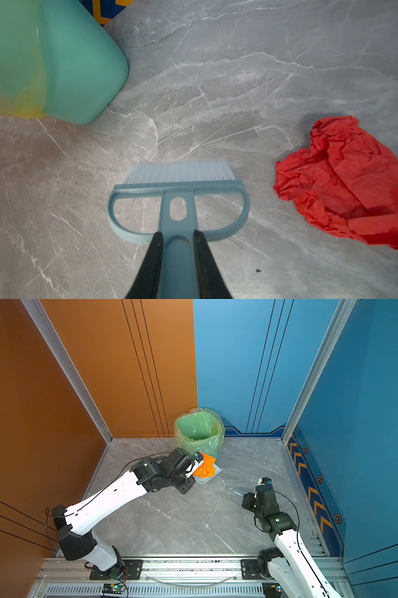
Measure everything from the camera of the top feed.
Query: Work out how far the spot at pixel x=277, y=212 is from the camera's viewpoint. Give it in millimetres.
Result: About 200 mm
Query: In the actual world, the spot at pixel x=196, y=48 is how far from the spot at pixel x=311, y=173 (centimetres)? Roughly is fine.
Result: About 24 cm
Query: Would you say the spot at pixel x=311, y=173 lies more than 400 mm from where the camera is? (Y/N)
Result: N
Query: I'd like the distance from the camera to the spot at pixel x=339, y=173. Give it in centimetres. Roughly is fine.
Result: About 17 cm
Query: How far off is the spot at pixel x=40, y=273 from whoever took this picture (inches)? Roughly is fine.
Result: About 12 in
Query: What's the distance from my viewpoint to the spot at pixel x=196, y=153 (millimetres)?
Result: About 247 mm
